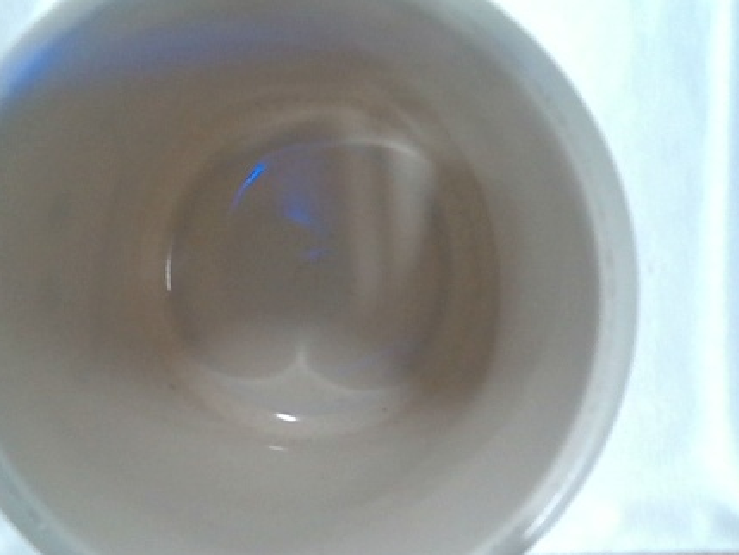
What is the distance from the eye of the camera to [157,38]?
0.353 ft

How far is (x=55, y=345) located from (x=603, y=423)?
0.294 ft

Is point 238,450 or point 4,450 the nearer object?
point 4,450

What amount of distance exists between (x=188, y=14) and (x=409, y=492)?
8.8 centimetres

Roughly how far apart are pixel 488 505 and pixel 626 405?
0.880ft

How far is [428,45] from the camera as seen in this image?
0.117 m

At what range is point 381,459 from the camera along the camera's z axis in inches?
5.80

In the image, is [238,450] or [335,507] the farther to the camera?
[238,450]

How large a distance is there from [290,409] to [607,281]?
0.272 feet

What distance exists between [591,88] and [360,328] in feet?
0.737

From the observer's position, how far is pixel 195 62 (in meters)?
0.120

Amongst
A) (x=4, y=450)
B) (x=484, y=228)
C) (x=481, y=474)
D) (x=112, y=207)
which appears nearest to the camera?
(x=4, y=450)

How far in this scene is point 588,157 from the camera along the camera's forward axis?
7.15 inches

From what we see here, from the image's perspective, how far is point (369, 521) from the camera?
111 mm

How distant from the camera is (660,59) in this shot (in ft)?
1.108

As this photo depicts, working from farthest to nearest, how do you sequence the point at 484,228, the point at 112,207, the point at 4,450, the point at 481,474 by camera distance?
the point at 484,228 > the point at 112,207 > the point at 481,474 > the point at 4,450

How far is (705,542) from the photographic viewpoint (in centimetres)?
34.2

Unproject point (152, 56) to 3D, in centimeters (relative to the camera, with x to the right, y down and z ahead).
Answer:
(-3.6, -3.6, 11.1)

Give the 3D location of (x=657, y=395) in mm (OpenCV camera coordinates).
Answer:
(146, 60, 340)

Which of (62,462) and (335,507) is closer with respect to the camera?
(62,462)

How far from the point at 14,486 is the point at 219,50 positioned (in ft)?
0.259

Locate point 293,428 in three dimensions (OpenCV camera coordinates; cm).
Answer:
(-1.9, 3.9, 16.8)

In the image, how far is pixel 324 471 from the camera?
141 millimetres
